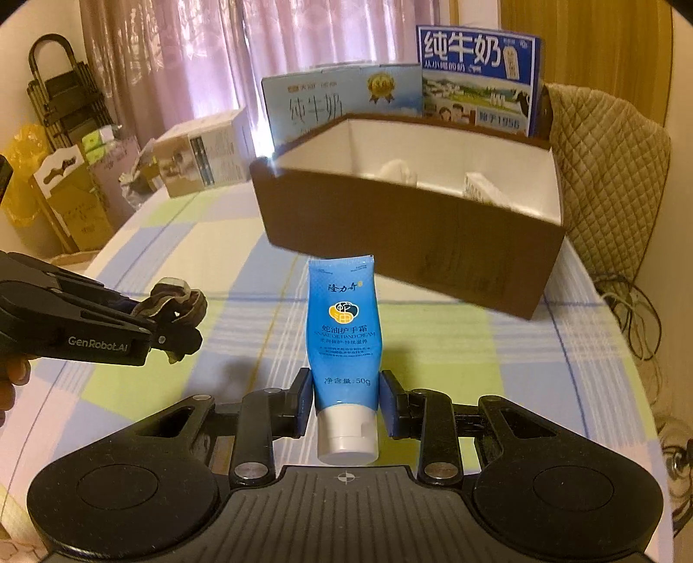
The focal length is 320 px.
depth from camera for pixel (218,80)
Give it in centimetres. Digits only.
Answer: 122.2
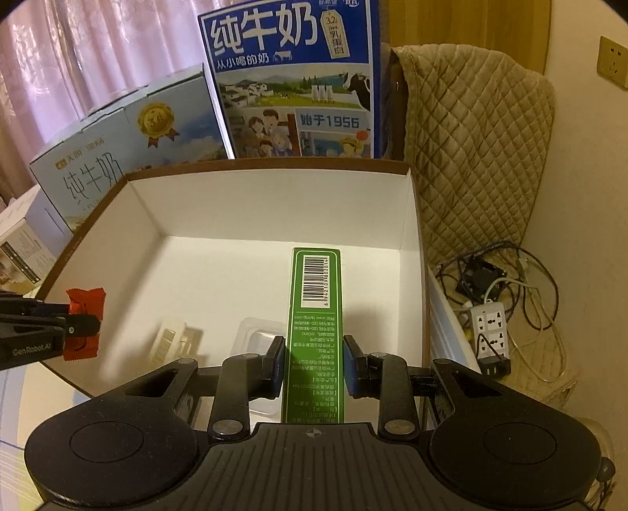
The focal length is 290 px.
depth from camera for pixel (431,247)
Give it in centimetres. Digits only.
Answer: 62.5
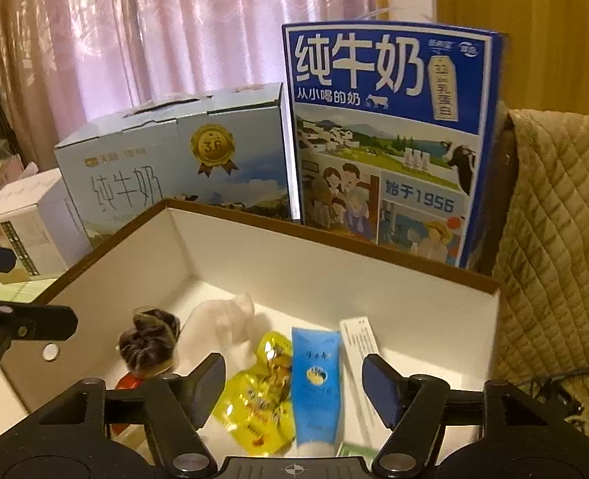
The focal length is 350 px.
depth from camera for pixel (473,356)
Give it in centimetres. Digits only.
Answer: 25.5
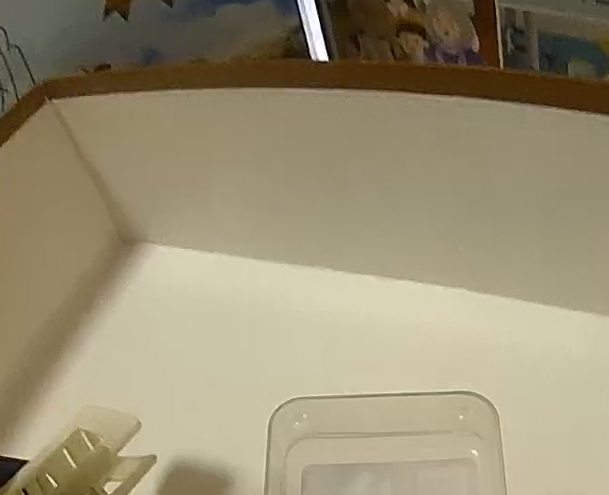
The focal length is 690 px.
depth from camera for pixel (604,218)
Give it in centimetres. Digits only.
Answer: 25.3
